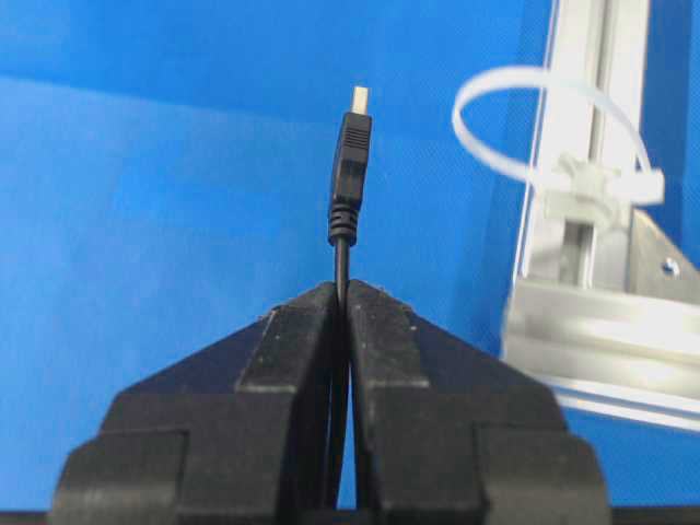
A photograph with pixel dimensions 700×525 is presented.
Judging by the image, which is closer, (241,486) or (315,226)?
(241,486)

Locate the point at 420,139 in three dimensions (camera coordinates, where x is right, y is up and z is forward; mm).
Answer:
(27, 48, 256)

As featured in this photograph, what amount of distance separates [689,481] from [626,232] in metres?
0.074

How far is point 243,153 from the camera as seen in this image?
0.260 meters

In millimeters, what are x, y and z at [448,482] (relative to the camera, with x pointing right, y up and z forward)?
(10, -20, 67)

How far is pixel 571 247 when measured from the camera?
20.9 cm

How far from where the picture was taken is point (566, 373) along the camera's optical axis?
0.638 ft

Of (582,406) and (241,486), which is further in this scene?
(582,406)

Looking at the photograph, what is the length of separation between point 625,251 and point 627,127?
4.1 cm

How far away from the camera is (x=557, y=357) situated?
0.195m

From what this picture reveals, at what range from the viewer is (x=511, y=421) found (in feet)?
0.249

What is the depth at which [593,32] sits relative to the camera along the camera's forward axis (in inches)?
9.28

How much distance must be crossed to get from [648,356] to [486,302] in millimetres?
53

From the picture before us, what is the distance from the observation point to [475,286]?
23.2 centimetres

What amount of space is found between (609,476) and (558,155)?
95 mm

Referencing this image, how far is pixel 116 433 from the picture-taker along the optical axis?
7.2cm

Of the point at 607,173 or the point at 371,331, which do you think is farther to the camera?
the point at 607,173

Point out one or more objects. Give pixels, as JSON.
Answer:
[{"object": "wire", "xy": [350, 164]}]
